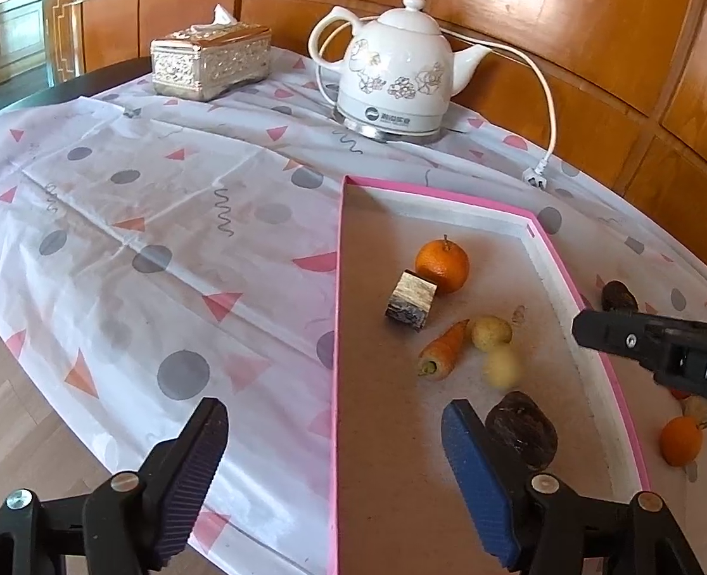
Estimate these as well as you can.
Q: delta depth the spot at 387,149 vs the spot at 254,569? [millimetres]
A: about 271 mm
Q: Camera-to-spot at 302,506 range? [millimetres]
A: about 168 mm
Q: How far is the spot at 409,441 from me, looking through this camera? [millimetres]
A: about 196 mm
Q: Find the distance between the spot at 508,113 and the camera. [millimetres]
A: about 521 mm
